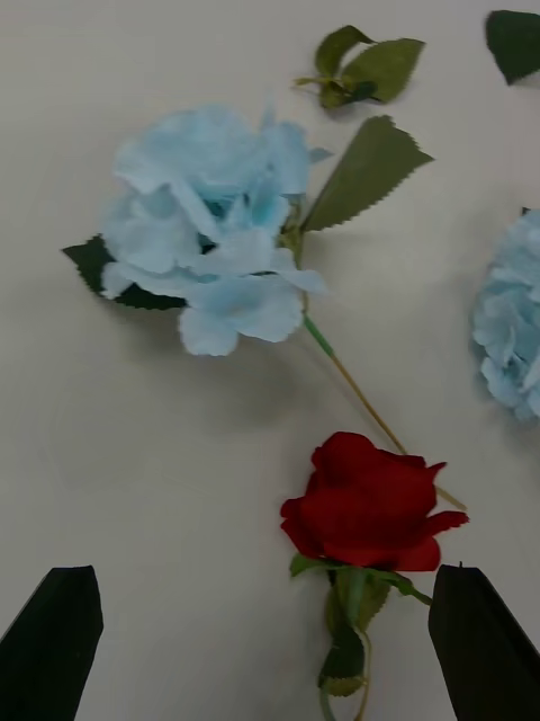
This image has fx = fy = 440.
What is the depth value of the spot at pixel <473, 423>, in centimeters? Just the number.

31.5

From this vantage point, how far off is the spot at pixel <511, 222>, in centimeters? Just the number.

38.0

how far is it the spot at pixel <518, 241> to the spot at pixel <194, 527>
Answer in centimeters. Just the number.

27.8

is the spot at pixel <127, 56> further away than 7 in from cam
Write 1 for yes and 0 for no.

1

